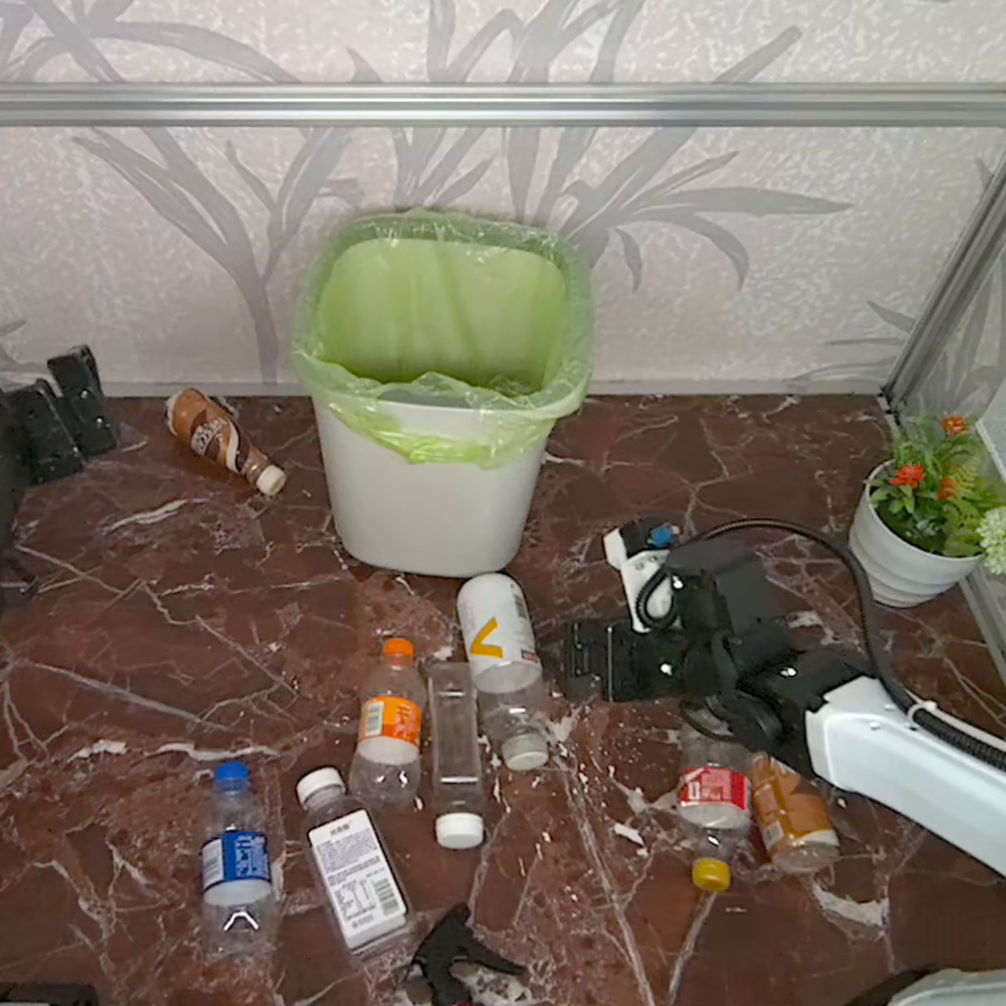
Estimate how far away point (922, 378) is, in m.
1.24
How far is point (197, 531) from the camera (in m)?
1.10
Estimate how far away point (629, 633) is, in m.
0.80
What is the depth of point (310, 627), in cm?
102.6
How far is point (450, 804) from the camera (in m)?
0.87
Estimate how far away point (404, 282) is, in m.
1.02
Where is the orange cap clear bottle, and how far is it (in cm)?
(388, 774), 86.1 cm
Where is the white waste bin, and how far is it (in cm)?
(394, 508), 97.5 cm
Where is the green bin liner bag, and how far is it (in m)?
(456, 340), 1.063 m
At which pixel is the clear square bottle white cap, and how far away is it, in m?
(456, 767), 0.869 m
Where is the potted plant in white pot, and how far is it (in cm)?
(935, 511), 94.1 cm
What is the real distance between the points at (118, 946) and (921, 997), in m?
0.60
